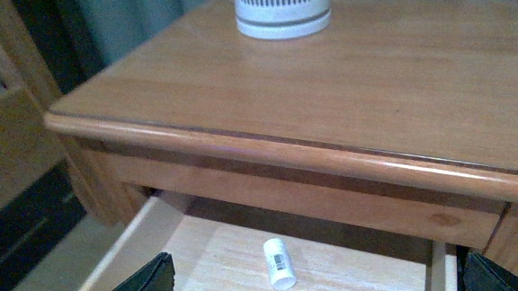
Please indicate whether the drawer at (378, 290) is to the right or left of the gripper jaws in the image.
right
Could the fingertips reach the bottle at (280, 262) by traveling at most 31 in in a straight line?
yes
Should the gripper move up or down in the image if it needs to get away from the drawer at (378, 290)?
up
